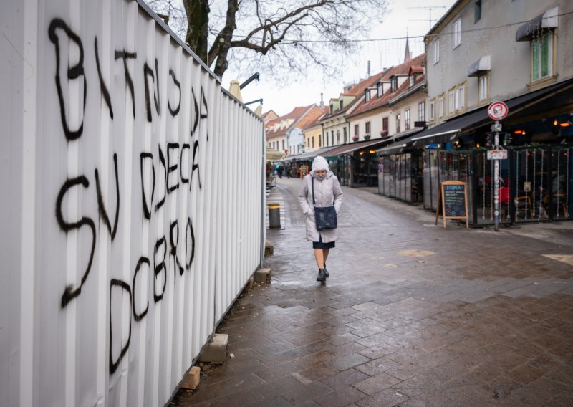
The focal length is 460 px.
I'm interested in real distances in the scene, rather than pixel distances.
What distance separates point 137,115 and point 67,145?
0.64m

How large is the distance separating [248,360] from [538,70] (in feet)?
46.4

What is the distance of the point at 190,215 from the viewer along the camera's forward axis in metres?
3.21

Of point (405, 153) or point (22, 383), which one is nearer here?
point (22, 383)

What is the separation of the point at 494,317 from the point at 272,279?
3.03 m

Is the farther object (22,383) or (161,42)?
(161,42)

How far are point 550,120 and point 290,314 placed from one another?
12587 mm

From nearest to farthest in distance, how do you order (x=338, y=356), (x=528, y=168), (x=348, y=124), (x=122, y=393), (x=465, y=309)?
(x=122, y=393)
(x=338, y=356)
(x=465, y=309)
(x=528, y=168)
(x=348, y=124)

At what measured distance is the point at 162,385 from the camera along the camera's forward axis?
2.75m

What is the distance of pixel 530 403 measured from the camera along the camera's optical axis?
9.93 ft

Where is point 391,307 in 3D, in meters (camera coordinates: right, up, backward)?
(1.21, -1.19, -5.25)

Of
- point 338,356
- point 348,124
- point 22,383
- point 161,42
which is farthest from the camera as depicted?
point 348,124

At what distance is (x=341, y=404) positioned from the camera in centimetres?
305

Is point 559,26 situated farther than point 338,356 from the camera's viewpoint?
Yes

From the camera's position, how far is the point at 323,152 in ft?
145

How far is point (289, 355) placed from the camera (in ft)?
12.7

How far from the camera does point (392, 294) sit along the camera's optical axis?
5.79 m

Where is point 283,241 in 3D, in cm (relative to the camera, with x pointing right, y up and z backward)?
(-6, -86, -1046)

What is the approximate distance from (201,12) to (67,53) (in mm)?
13884

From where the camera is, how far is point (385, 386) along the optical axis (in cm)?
331

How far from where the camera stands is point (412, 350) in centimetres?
397

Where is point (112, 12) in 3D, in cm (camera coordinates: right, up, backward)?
(-76, 83, -198)

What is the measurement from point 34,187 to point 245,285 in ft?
14.5
